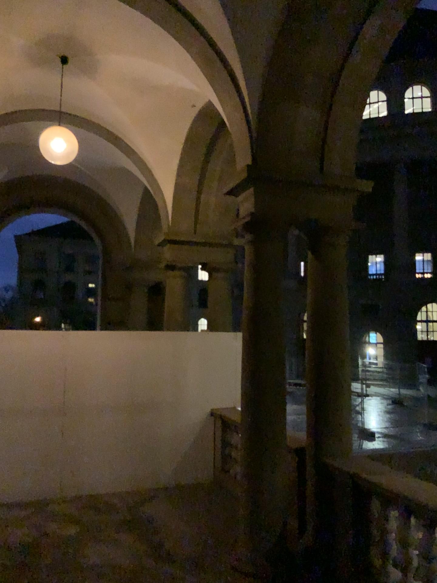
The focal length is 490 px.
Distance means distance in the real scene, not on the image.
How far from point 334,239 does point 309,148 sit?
0.87 metres

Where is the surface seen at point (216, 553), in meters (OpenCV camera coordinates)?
(-0.01, 2.44, 4.44)

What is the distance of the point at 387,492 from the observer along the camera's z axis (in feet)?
11.6

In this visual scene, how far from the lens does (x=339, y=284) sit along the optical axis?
14.8ft

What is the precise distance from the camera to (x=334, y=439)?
14.3ft

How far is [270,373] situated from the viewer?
4.20 m

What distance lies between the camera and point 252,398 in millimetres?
4180

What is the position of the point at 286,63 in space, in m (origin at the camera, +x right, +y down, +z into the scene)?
(0.59, -1.89, 4.16)

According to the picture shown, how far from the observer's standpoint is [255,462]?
4121mm

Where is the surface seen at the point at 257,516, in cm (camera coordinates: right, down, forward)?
(33, 194, 408)

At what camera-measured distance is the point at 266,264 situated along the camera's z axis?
434 centimetres

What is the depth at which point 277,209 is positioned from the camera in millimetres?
4355

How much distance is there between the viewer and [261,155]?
14.1ft

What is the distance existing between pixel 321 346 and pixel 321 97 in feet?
7.44
